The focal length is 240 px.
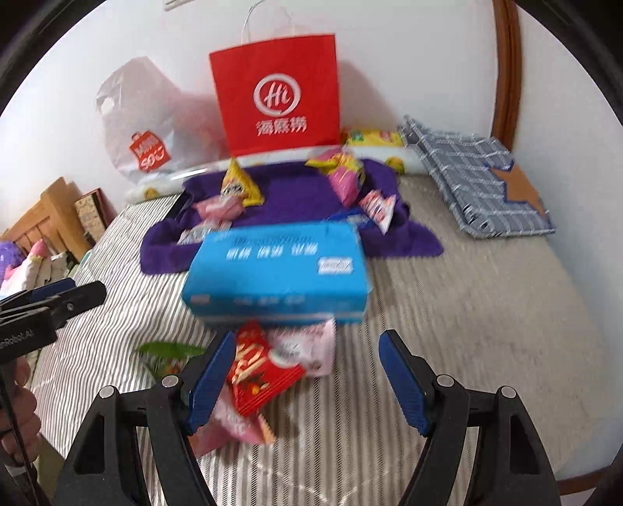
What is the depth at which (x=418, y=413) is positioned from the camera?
0.210ft

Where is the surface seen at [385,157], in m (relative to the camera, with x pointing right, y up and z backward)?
(0.141, 0.207, -0.385)

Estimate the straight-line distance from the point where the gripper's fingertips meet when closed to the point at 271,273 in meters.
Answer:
0.07

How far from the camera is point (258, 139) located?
0.41 m

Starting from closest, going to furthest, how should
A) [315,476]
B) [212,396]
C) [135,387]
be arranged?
1. [212,396]
2. [315,476]
3. [135,387]

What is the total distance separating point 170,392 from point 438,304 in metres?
0.24

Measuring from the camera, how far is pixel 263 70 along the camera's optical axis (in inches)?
12.02

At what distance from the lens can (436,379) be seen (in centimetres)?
7.1

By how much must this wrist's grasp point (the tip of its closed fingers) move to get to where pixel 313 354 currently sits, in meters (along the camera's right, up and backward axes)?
(0.004, -0.029, -0.052)

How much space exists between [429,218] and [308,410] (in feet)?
0.99

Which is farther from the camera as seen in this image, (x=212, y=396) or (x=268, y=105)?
(x=268, y=105)

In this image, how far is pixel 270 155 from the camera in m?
0.39

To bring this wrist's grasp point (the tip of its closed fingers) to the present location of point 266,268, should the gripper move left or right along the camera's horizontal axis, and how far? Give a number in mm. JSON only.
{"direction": "left", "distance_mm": 34}

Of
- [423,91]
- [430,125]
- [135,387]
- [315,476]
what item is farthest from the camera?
[430,125]

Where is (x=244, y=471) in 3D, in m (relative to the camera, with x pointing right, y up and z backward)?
(-0.048, -0.154, -0.130)

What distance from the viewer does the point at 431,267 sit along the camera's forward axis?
0.832 ft

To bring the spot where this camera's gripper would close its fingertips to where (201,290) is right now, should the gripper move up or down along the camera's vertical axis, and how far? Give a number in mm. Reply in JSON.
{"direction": "up", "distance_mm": 21}

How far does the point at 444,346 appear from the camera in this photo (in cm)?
18.8

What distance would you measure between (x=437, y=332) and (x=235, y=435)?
19.4cm

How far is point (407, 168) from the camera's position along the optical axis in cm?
39.2

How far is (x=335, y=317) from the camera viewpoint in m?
0.20

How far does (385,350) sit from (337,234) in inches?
5.08

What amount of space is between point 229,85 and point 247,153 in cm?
15.1

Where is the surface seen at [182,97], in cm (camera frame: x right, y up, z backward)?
(-25.7, 35.6, -34.2)

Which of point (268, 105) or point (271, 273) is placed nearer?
point (271, 273)

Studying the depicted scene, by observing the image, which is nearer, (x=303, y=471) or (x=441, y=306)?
(x=303, y=471)

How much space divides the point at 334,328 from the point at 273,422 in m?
0.10
